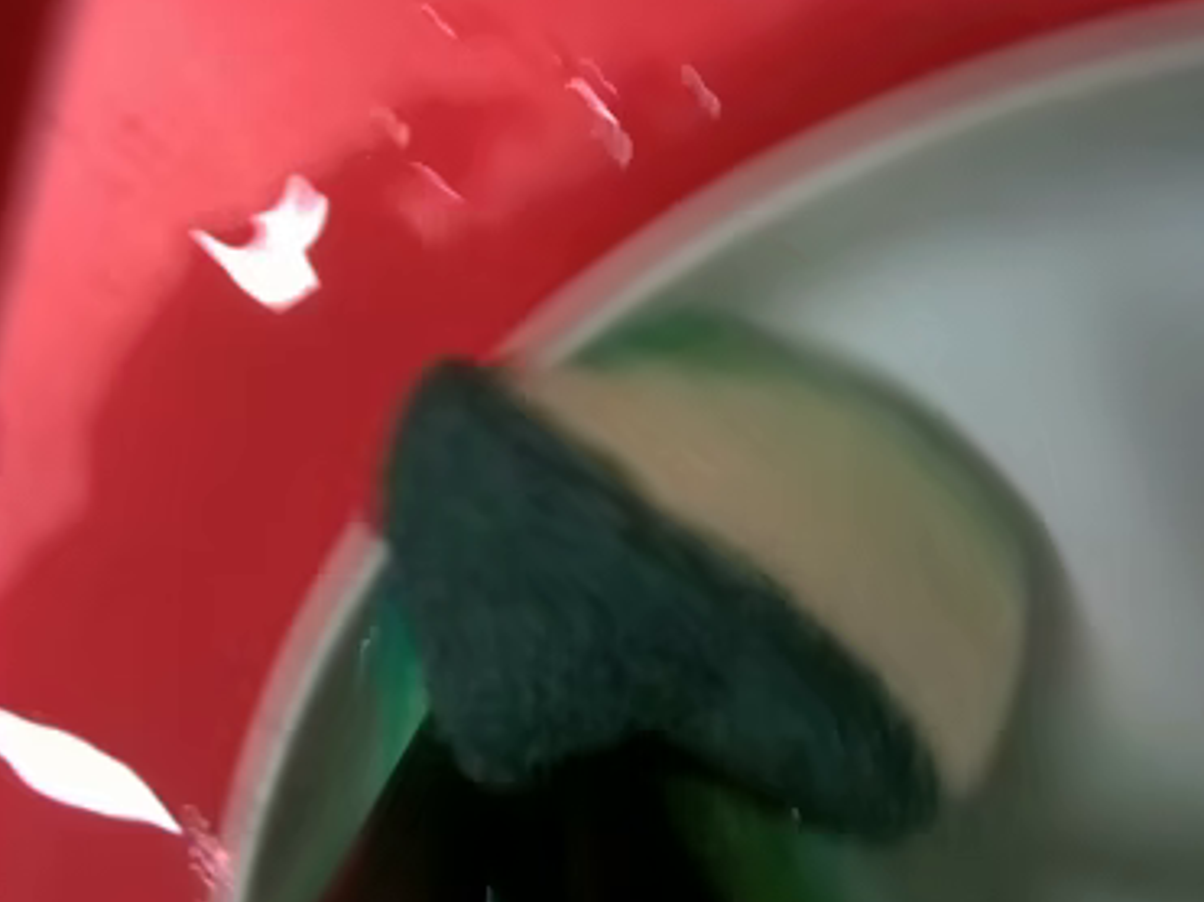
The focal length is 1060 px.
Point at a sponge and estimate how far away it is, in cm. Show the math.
Position in the image: (709, 546)
Edges: (679, 757), (737, 326)
Size in pixels = √((737 − 679)² + (757 − 326)²) = 435 px
Actual size ≈ 3.8 cm
Distance from the camera = focal length × actual size ÷ size in pixels = 1060 × 3.8 ÷ 435 = 9.3 cm
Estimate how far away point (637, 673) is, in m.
0.083
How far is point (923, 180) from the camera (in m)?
0.091
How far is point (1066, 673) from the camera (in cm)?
9.6
